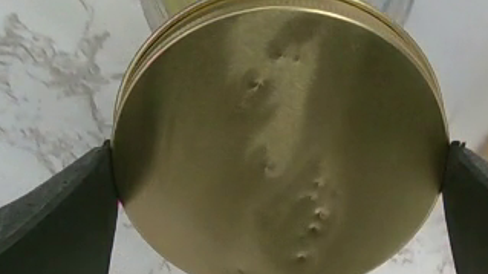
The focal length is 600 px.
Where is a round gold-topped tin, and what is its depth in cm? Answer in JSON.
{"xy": [282, 120], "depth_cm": 13.8}
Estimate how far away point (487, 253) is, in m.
0.117
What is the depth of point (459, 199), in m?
0.134
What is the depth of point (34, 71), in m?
0.243
